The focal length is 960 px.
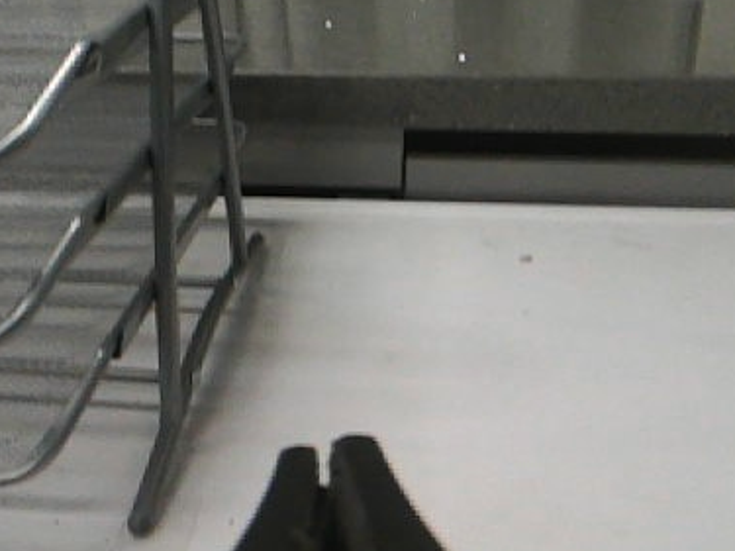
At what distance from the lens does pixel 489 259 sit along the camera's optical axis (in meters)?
0.61

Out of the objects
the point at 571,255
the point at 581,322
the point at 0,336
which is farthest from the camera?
the point at 571,255

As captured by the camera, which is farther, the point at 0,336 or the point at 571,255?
the point at 571,255

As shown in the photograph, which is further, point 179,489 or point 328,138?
point 328,138

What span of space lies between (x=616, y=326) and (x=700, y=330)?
4.5cm

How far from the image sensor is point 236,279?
55.9 cm

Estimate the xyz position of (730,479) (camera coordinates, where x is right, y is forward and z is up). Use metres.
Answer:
(0.155, 0.426, -0.087)

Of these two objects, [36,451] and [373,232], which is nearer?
[36,451]

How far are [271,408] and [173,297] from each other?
0.08 meters

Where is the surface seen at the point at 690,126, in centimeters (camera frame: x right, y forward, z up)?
(21.4, 65.2, 9.9)

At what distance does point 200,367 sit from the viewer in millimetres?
499

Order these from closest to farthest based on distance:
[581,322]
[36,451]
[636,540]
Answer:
[36,451], [636,540], [581,322]

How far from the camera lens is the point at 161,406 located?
42.5cm

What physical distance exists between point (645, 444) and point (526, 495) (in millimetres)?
69

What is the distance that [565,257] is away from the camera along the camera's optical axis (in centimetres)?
61.6

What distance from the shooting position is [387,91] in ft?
2.16

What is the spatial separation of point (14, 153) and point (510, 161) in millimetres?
427

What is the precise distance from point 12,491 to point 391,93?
1.214 feet

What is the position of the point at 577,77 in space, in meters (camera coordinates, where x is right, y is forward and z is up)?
(0.138, 0.645, 0.131)

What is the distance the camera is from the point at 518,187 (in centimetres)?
68.9

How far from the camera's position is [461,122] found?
2.180 ft

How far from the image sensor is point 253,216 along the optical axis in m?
0.67

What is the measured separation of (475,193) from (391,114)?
85mm
